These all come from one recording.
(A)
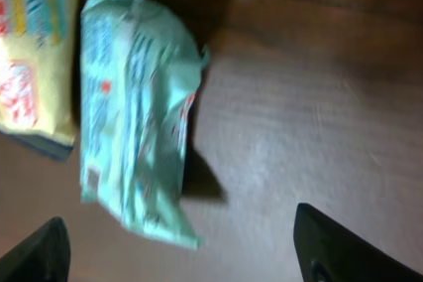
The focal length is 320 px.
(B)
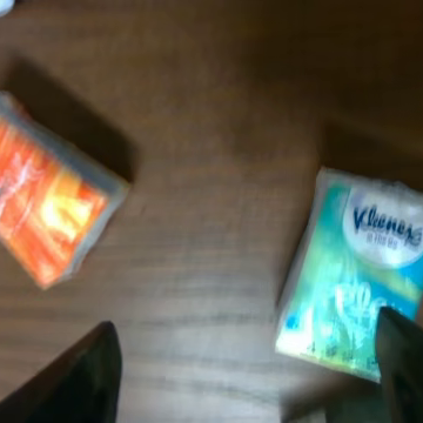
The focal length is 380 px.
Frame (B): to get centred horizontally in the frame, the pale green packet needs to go left.
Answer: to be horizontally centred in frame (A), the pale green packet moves right.
